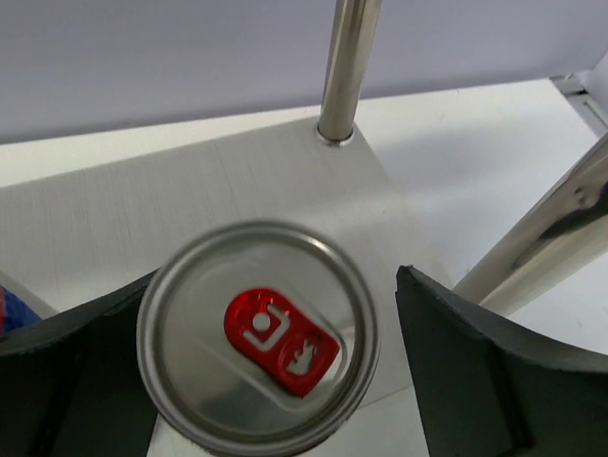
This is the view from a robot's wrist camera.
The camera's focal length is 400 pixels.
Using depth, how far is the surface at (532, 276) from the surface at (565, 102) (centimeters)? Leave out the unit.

39.1

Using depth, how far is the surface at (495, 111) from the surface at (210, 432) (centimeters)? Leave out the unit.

43.8

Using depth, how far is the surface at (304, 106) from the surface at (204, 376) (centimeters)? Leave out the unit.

35.1

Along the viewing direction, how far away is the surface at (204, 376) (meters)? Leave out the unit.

0.079

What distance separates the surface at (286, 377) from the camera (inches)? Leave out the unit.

3.1

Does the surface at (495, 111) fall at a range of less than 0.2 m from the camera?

no

